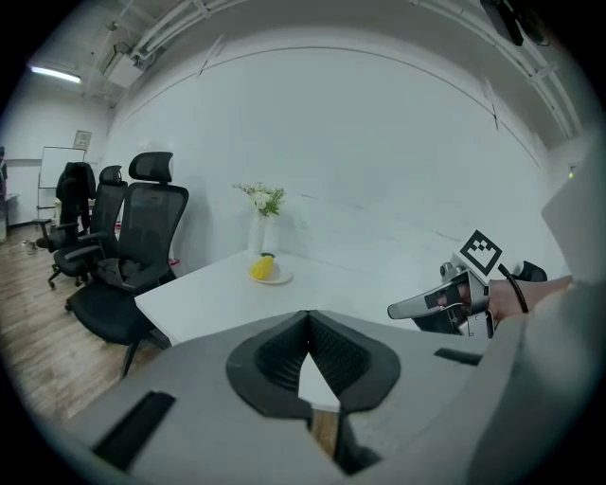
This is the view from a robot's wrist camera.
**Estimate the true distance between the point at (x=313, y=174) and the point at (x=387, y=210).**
42cm.

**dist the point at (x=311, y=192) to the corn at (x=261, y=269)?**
47cm.

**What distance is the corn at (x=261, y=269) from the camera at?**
44cm.

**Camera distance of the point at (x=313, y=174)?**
69cm.

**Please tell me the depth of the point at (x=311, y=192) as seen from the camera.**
71cm.

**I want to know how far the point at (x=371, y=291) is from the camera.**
53cm.

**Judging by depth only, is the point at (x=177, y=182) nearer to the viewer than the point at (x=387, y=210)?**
No.

